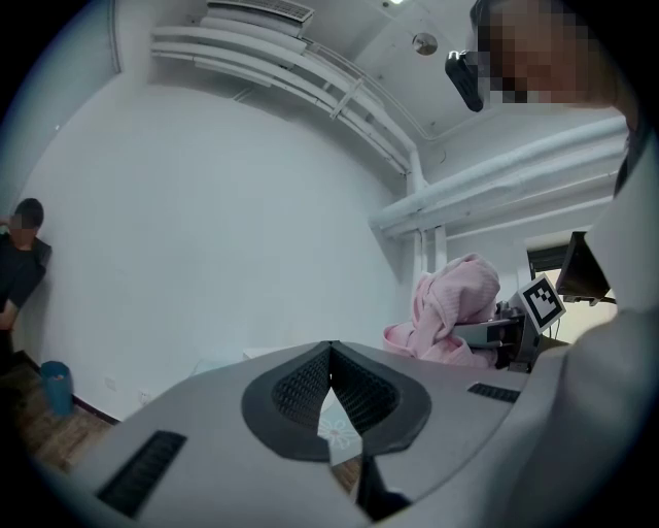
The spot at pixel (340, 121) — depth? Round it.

About 4 ft

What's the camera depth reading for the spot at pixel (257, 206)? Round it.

About 3 ft

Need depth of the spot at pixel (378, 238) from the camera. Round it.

About 5 ft

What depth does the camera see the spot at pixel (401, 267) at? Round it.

About 5 ft

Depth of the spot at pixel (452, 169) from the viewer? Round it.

About 4 ft

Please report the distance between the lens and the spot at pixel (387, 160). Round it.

About 4 ft

